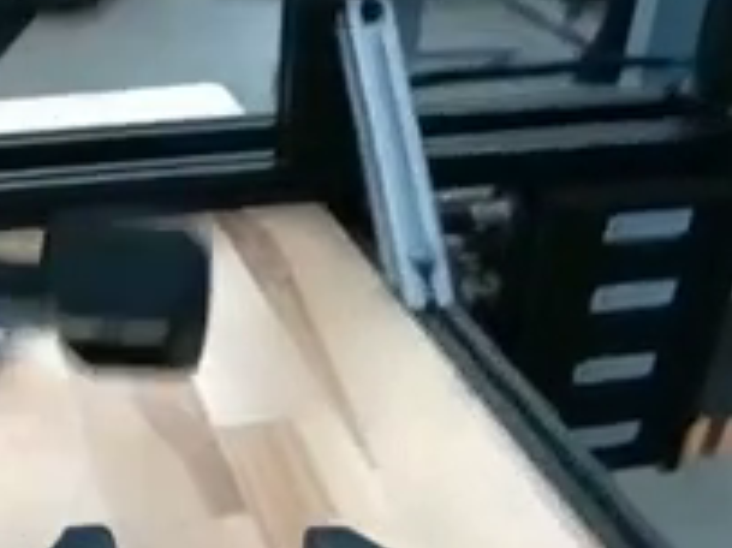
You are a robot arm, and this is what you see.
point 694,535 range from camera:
1740 mm
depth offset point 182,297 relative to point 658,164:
-369 mm
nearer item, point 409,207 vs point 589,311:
Point 409,207
